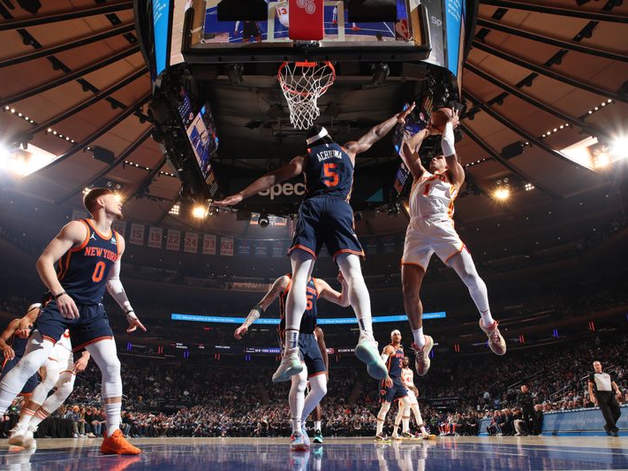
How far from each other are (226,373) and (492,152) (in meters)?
28.6

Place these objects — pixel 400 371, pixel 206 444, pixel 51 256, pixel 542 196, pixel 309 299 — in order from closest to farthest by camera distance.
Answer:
1. pixel 51 256
2. pixel 309 299
3. pixel 206 444
4. pixel 400 371
5. pixel 542 196

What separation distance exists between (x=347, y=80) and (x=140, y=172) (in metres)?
14.2

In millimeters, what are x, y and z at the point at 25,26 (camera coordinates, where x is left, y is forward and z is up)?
(6909, 11352, 4985)

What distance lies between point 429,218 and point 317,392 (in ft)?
9.59

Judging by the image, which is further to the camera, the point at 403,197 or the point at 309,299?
the point at 403,197

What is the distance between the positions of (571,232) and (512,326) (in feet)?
25.3

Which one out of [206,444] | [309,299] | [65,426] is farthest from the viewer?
[65,426]

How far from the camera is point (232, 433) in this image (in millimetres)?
28052

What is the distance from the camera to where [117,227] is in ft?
105

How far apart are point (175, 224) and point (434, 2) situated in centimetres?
2796

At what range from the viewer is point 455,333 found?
37534mm

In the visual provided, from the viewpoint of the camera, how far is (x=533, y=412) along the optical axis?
18.4 m

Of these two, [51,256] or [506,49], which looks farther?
[506,49]

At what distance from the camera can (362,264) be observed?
37.4 metres

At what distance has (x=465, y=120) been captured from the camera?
55.2 ft

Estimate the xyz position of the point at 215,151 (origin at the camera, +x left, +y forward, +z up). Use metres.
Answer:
(2.46, 11.99, 2.10)

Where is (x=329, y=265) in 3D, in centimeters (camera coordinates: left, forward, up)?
(-121, 3900, -244)

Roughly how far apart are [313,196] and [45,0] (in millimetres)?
10132

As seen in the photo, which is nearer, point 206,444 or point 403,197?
point 206,444

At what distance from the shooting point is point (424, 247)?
5.84 meters

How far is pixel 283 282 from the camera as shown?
22.9 ft

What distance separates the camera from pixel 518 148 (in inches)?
728
